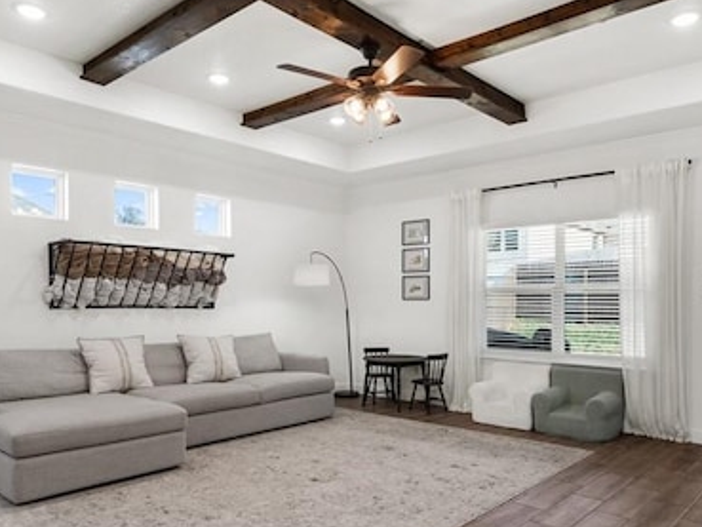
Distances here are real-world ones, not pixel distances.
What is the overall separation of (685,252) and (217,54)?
422 cm

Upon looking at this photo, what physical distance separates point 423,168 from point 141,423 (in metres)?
4.23

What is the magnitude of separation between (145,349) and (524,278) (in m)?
3.93

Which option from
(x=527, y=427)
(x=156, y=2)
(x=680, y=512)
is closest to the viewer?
(x=680, y=512)

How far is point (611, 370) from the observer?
525 cm

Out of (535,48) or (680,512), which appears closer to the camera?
(680,512)

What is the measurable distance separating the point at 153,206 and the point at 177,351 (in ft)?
4.92

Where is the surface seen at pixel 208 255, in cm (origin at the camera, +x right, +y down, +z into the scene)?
(-149, -6, 602)

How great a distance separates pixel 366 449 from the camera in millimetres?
4577

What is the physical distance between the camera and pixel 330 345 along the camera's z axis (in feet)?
24.5

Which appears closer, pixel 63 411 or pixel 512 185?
pixel 63 411

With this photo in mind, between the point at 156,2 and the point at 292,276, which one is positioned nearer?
the point at 156,2

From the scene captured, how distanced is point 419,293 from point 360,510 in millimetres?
3984

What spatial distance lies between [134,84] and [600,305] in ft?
15.6

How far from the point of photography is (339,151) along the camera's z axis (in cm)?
690

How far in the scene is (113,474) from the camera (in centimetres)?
373

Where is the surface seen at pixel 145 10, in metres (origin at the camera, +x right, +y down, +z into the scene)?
(-1.31, -1.60, 3.84)

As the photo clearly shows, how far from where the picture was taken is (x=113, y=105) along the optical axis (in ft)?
16.0

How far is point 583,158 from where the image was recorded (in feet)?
18.5

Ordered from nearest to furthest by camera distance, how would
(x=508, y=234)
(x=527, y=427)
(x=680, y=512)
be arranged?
1. (x=680, y=512)
2. (x=527, y=427)
3. (x=508, y=234)

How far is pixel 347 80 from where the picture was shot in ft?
12.7

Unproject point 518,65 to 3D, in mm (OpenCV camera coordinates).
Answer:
(1332, -1547, 4580)

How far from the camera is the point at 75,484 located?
3.55 metres
